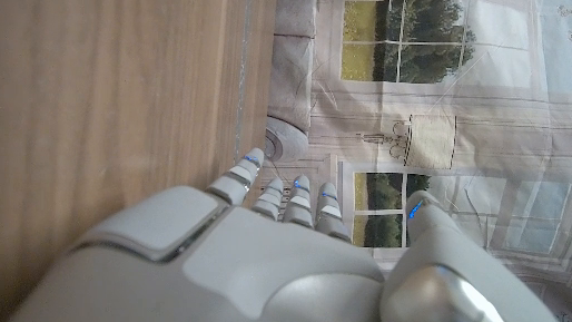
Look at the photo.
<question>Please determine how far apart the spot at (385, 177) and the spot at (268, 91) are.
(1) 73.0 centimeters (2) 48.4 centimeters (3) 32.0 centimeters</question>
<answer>(3) 32.0 centimeters</answer>
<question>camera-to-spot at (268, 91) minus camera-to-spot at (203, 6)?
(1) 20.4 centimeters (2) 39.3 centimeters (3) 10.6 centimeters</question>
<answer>(2) 39.3 centimeters</answer>
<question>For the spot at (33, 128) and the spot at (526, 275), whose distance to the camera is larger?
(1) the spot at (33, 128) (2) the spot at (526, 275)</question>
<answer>(2) the spot at (526, 275)</answer>
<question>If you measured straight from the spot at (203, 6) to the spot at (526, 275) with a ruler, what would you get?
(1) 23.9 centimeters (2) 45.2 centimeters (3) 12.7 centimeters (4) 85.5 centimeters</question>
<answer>(4) 85.5 centimeters</answer>
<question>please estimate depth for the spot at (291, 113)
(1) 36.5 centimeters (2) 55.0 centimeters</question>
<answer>(2) 55.0 centimeters</answer>
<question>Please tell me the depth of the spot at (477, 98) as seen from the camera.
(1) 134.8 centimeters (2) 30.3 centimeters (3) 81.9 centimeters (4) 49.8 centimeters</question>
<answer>(4) 49.8 centimeters</answer>
